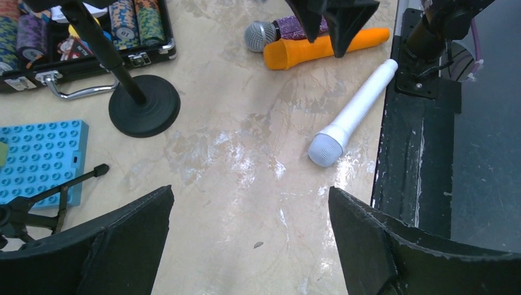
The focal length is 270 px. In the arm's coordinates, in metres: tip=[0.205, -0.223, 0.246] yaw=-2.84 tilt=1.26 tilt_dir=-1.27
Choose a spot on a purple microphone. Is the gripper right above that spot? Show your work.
Purple microphone: pixel (265, 32)
Where the gripper would land: (257, 236)
Gap right in the image ≈ 0.009 m
Gap up in the image ≈ 0.316 m
Image right, in the arm's axes = (cos(yaw), sin(yaw)) = (cos(-2.84), sin(-2.84)) = (-0.955, -0.297)
Image up, in the arm's axes = (-sin(yaw), cos(yaw)) = (0.297, -0.955)
Move = gap right * image right + gap up * image up = 0.009 * (-0.955, -0.297) + 0.316 * (0.297, -0.955) = (0.085, -0.304) m
Goal = tip + move = (0.205, -0.223) + (0.085, -0.304) = (0.290, -0.527) m
Length of the move = sqrt(0.085^2 + (-0.304)^2) = 0.316 m
Lined up (within 0.02 m)? 0.316 >= 0.02, so no
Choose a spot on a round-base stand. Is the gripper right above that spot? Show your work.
Round-base stand: pixel (142, 120)
Where the gripper would land: (257, 236)
Gap right in the image ≈ -0.179 m
Gap up in the image ≈ 0.166 m
Image right, in the arm's axes = (cos(yaw), sin(yaw)) = (cos(-2.84), sin(-2.84)) = (-0.955, -0.297)
Image up, in the arm's axes = (-sin(yaw), cos(yaw)) = (0.297, -0.955)
Move = gap right * image right + gap up * image up = -0.179 * (-0.955, -0.297) + 0.166 * (0.297, -0.955) = (0.220, -0.105) m
Goal = tip + move = (0.205, -0.223) + (0.220, -0.105) = (0.425, -0.328) m
Length of the move = sqrt(0.220^2 + (-0.105)^2) = 0.244 m
Lined up (within 0.02 m)? 0.244 >= 0.02, so no
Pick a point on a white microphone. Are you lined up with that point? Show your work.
White microphone: pixel (328, 145)
Where the gripper would land: (257, 236)
Gap right in the image ≈ 0.098 m
Gap up in the image ≈ 0.117 m
Image right, in the arm's axes = (cos(yaw), sin(yaw)) = (cos(-2.84), sin(-2.84)) = (-0.955, -0.297)
Image up, in the arm's axes = (-sin(yaw), cos(yaw)) = (0.297, -0.955)
Move = gap right * image right + gap up * image up = 0.098 * (-0.955, -0.297) + 0.117 * (0.297, -0.955) = (-0.059, -0.141) m
Goal = tip + move = (0.205, -0.223) + (-0.059, -0.141) = (0.146, -0.364) m
Length of the move = sqrt((-0.059)^2 + (-0.141)^2) = 0.153 m
Lined up (within 0.02 m)? 0.153 >= 0.02, so no
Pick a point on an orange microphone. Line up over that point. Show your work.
Orange microphone: pixel (286, 52)
Where the gripper would land: (257, 236)
Gap right in the image ≈ 0.044 m
Gap up in the image ≈ 0.275 m
Image right, in the arm's axes = (cos(yaw), sin(yaw)) = (cos(-2.84), sin(-2.84)) = (-0.955, -0.297)
Image up, in the arm's axes = (-sin(yaw), cos(yaw)) = (0.297, -0.955)
Move = gap right * image right + gap up * image up = 0.044 * (-0.955, -0.297) + 0.275 * (0.297, -0.955) = (0.040, -0.276) m
Goal = tip + move = (0.205, -0.223) + (0.040, -0.276) = (0.245, -0.499) m
Length of the move = sqrt(0.040^2 + (-0.276)^2) = 0.279 m
Lined up already (within 0.02 m)? 0.279 >= 0.02, so no
